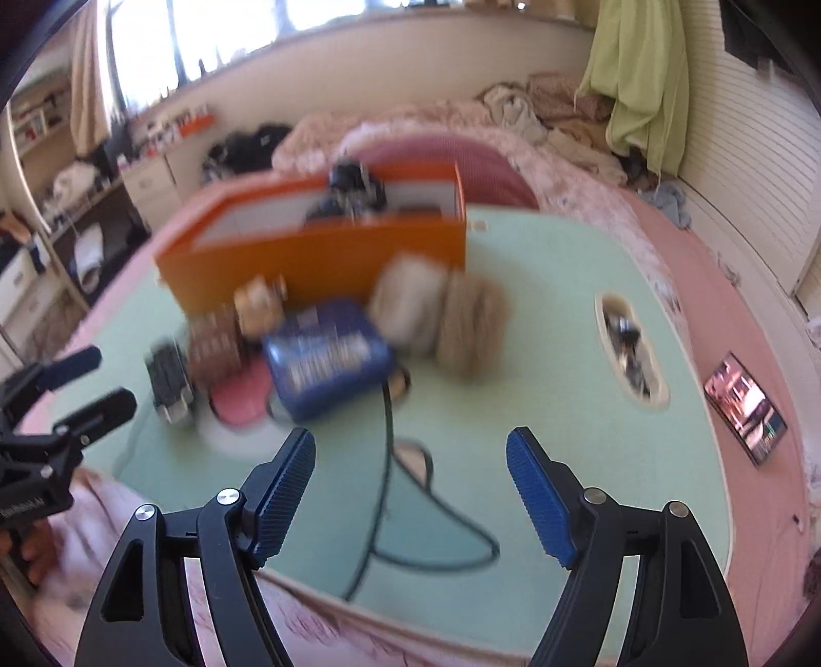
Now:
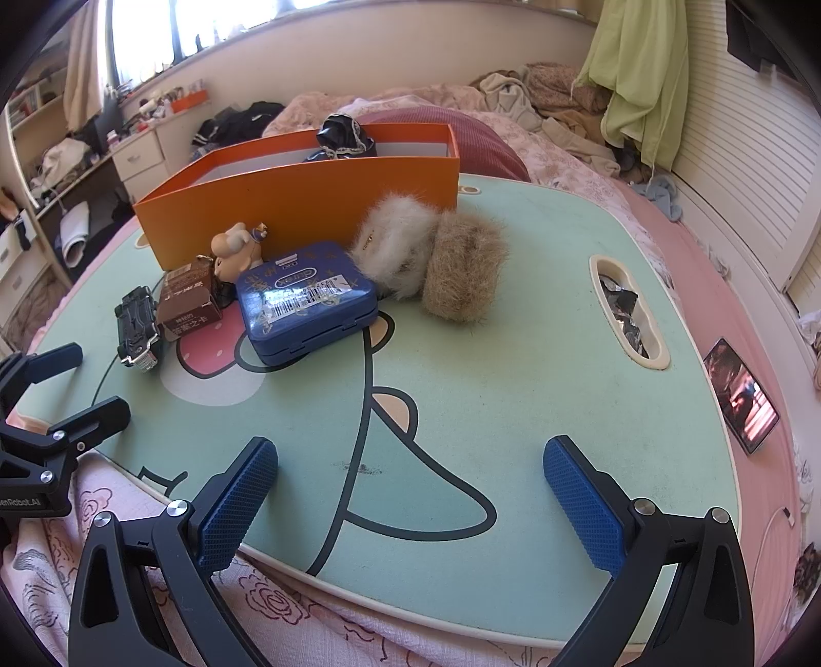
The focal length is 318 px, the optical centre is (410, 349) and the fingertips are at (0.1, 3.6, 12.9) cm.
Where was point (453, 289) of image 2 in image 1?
[464, 351]
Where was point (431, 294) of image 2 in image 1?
[444, 354]
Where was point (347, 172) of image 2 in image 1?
[360, 236]
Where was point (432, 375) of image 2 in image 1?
[446, 427]
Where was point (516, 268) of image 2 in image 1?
[523, 313]
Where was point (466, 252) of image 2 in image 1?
[475, 318]
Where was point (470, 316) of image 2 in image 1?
[480, 370]
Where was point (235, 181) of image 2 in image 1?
[252, 239]
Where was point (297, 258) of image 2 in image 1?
[318, 316]
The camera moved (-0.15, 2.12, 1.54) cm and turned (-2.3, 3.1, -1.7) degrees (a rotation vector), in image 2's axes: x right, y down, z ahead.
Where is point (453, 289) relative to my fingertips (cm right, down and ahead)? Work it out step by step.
Same point in image 1: (464, 351)
Lens distortion: small
Corrected for the turn = (464, 351) rotated by (2.3, -3.1, 1.7) degrees = (447, 340)
Parallax in y = 340 − 289 = 51 px
Pixels from centre = 340 − 349 = -9 px
Depth = (focal length × move down − pixels from centre × move ahead) / parallax = (318 × 2.12 − (-9) × 1.54) / 51 = (674.16 − (-13.86)) / 51 = 688.02 / 51 = 13.5 cm
Right of the camera = (x − centre x) × depth / focal length = (453 − 410) × 13.5 / 318 = 1.8 cm
Down from the camera = (y − centre y) × depth / focal length = (289 − 349) × 13.5 / 318 = -2.5 cm
Offset = (right, down, depth) − fingertips = (1.8, -2.5, 13.5) − (0.1, 3.6, 12.9) = (1.7, -6.1, 0.6) cm
Between the fingers? no
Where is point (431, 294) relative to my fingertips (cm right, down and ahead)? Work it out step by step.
Same point in image 1: (444, 354)
Lens distortion: small
Corrected for the turn = (444, 354) rotated by (2.3, -3.1, 1.7) degrees = (427, 342)
Parallax in y = 342 − 294 = 48 px
Pixels from centre = 342 − 349 = -7 px
Depth = (focal length × move down − pixels from centre × move ahead) / parallax = (318 × 2.12 − (-7) × 1.54) / 48 = (674.16 − (-10.78)) / 48 = 684.94 / 48 = 14.3 cm
Right of the camera = (x − centre x) × depth / focal length = (431 − 410) × 14.3 / 318 = 0.9 cm
Down from the camera = (y − centre y) × depth / focal length = (294 − 349) × 14.3 / 318 = -2.5 cm
Offset = (right, down, depth) − fingertips = (0.9, -2.5, 14.3) − (0.1, 3.6, 12.9) = (0.8, -6.1, 1.4) cm
Between the fingers? no
